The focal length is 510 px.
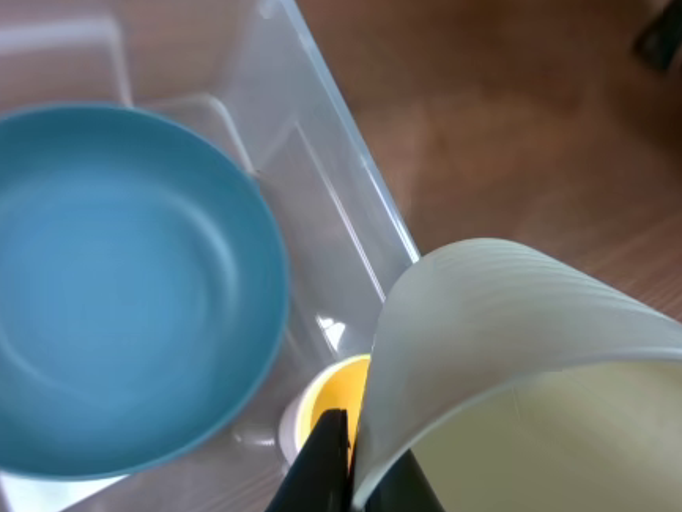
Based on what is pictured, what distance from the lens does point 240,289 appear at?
1.085ft

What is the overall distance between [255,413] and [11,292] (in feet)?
0.537

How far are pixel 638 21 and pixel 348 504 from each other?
2.544ft

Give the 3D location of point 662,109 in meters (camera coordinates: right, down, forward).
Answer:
(0.392, -0.179, 0.603)

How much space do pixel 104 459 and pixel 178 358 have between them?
7.3 cm

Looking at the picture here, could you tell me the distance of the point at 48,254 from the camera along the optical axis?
1.025ft

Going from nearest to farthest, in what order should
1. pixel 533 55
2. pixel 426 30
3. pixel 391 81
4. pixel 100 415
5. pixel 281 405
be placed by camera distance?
pixel 100 415 → pixel 281 405 → pixel 391 81 → pixel 426 30 → pixel 533 55

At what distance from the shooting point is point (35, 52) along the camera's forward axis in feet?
1.241

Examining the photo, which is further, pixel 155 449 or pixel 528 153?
pixel 528 153

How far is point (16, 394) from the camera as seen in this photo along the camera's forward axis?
282 millimetres

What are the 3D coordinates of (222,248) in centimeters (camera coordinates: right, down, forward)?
(-7.7, -0.5, 33.7)

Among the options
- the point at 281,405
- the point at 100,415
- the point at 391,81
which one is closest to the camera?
the point at 100,415

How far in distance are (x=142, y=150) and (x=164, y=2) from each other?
18.4 cm

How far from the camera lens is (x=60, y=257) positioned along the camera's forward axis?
0.315 m

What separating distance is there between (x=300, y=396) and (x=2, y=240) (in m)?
0.206

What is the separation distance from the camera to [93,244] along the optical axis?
1.061 feet

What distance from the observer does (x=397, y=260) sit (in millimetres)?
281

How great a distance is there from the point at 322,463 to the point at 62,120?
0.950 ft

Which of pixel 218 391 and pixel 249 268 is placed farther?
pixel 249 268

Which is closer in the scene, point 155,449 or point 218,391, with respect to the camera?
point 155,449

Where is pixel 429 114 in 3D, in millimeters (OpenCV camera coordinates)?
(83, -134, 479)

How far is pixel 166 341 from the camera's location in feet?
1.058

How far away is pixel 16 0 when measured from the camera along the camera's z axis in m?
0.386
